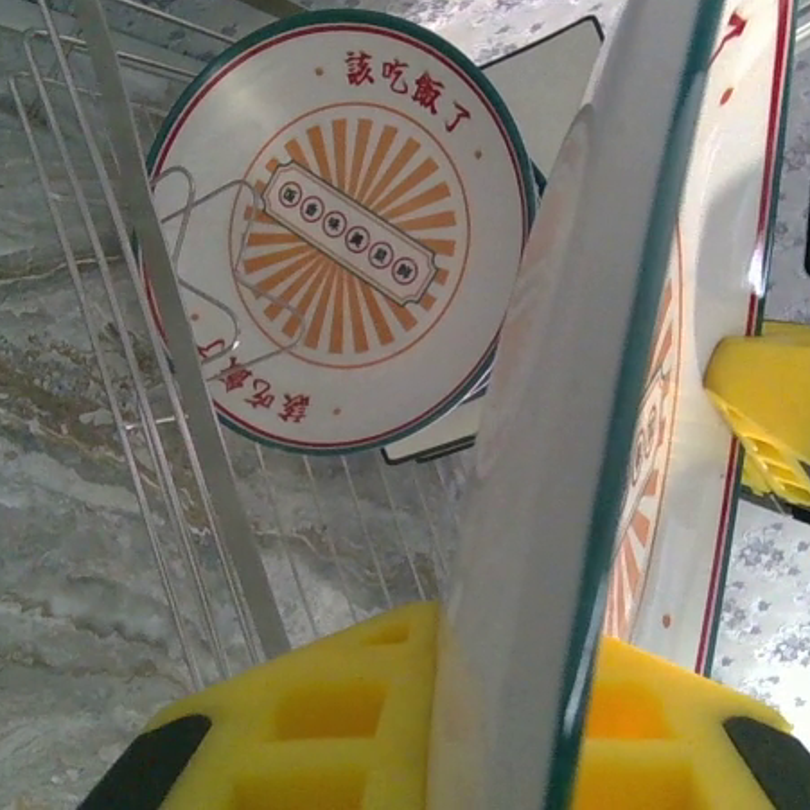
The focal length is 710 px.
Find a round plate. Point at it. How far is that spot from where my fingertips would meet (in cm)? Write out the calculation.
Where the fingertips would meet: at (467, 645), depth: about 9.3 cm
Round plate: at (347, 272), depth: about 33.1 cm
Ahead = object depth - fingertip depth = 33.1 - 9.3 = 23.8 cm
Right of the fingertips: about -5.3 cm
Down from the fingertips: about -8.6 cm
Total distance = sqrt(ahead^2 + right^2 + down^2) = sqrt(23.8^2 + (-5.3)^2 + (-8.6)^2) = 25.9 cm
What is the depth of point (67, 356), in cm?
32.2
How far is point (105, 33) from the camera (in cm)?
25.7
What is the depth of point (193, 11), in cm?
43.4
